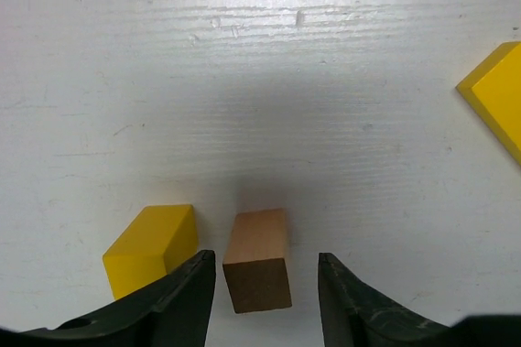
Dragging the yellow block @ (509, 90) to the left in the image: away from the centre or toward the centre? Answer in JSON.

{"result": "toward the centre"}

If one sentence says the yellow block @ (509, 90) is not left of centre and another says the yellow block @ (509, 90) is not right of centre, which sentence is correct, the second or the first? Answer in JSON.

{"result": "the first"}

